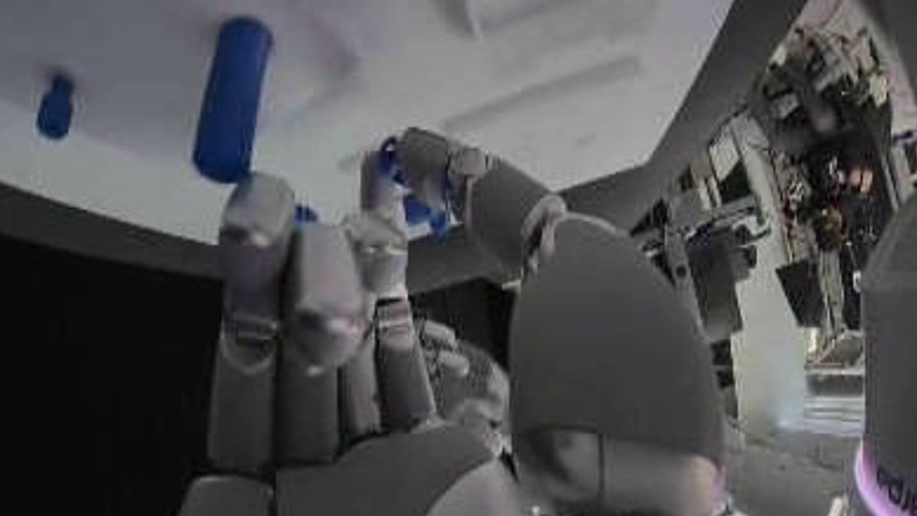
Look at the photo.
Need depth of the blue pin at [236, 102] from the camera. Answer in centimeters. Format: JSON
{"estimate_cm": 7}

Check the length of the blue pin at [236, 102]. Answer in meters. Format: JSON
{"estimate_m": 0.04}

